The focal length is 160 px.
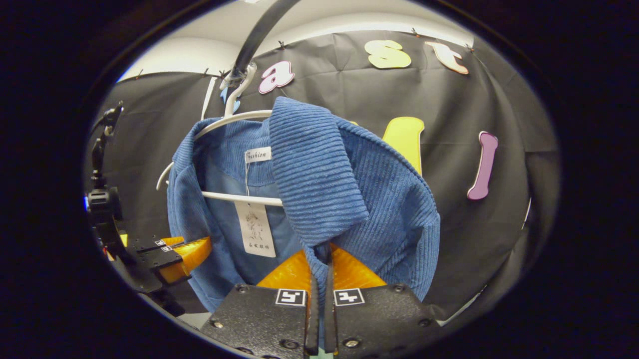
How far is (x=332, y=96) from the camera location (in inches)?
21.70

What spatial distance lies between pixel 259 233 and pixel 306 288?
0.420 ft

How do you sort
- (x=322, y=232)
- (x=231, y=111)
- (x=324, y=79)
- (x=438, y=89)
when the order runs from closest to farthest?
(x=322, y=232) → (x=231, y=111) → (x=438, y=89) → (x=324, y=79)

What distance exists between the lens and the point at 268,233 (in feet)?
0.587

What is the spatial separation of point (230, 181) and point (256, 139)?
71 millimetres

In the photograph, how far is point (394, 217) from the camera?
0.388 feet

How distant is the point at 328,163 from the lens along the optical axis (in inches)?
4.02

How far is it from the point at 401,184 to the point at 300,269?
10.4 centimetres

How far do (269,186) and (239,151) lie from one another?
0.222ft

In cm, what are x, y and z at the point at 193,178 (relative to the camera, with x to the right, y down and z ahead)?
(-15.5, -0.8, 14.9)

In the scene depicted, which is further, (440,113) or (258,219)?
(440,113)

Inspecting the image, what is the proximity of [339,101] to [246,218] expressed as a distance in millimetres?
574

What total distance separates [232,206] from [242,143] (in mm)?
93

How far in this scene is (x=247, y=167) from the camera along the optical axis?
0.561ft

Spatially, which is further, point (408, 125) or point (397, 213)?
point (408, 125)

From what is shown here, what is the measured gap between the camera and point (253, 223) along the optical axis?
0.595 ft

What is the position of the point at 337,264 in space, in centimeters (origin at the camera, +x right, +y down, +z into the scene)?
(1.2, 6.8, 10.4)

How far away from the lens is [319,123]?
105 mm

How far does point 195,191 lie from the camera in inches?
6.09

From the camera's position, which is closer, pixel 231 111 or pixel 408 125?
pixel 231 111

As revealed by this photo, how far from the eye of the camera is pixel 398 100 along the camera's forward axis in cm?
46.1

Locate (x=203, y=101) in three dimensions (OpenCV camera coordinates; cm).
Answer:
(-84.6, -67.1, 76.4)

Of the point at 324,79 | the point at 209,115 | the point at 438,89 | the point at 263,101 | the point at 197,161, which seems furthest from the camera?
the point at 209,115
